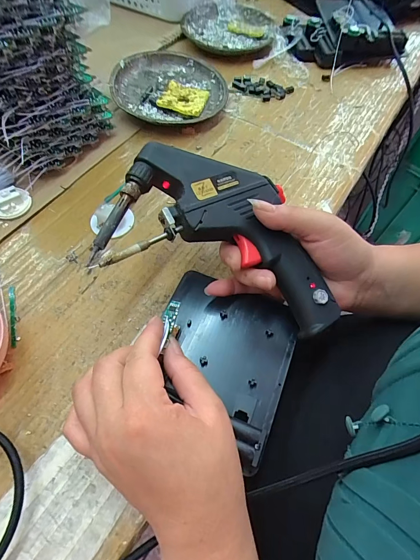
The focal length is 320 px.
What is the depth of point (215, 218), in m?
0.234
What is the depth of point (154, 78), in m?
0.400
